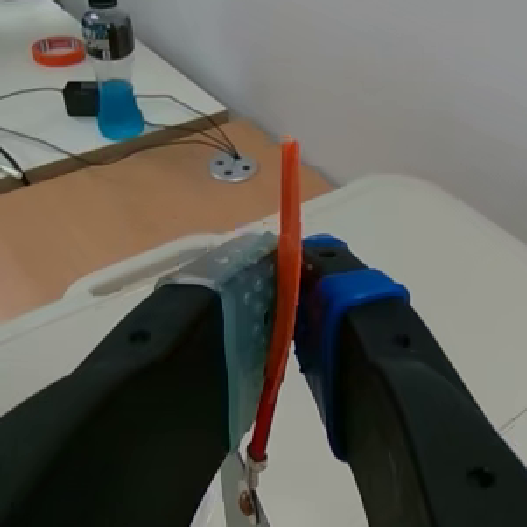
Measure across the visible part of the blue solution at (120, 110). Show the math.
Physical size: about 8.9 cm
Opposite edges: (120, 79), (120, 139)
Size in pixels = 139 - 79 = 60 px
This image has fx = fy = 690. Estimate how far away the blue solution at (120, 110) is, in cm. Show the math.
Depth = focal length * physical size / size in pixels = 690 * 8.9 / 60 = 102.3 cm
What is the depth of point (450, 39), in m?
0.755
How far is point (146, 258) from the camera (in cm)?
55.9
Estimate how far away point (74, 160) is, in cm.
100.4
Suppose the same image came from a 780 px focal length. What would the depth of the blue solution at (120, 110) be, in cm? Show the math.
Depth = focal length * physical size / size in pixels = 780 * 8.9 / 60 = 115.7 cm
